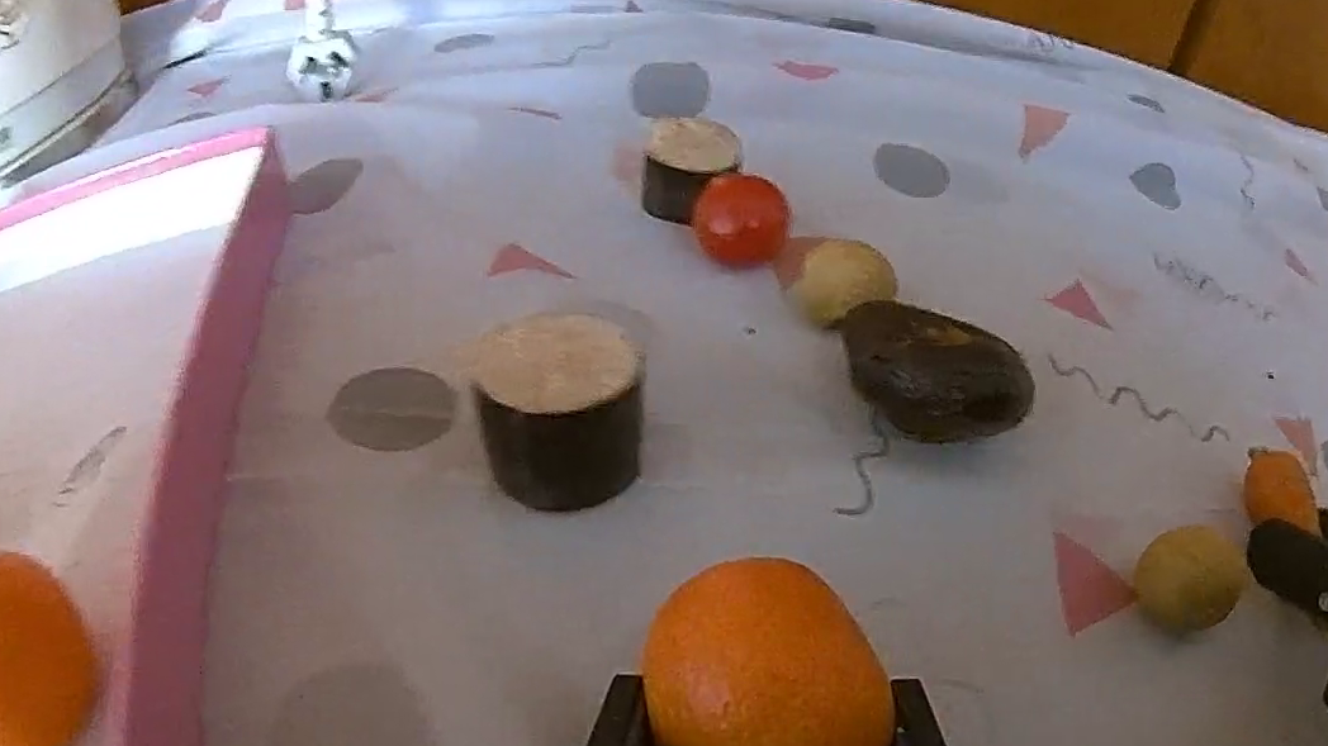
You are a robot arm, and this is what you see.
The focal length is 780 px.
Q1. With a gradient filter shading the lower part of the frame, which of the tan round fruit at (1187, 573) or the red tomato at (744, 213) receives heavier shading?
A) the red tomato B) the tan round fruit
A1. B

Q2. If a push sent the tan round fruit at (1187, 573) sliding away from the red tomato at (744, 213), which direction would it head from the camera's viewpoint, right or left?
A) right B) left
A2. A

Q3. Which of the two gets the smaller horizontal pixel coordinate, the orange at (766, 687) or the tan round fruit at (1187, 573)?
A) the orange B) the tan round fruit
A3. A

Q4. If a flash went off at the camera, which object would its light reach last, the tan round fruit at (1187, 573) or the orange at (766, 687)?
A) the orange B) the tan round fruit
A4. B

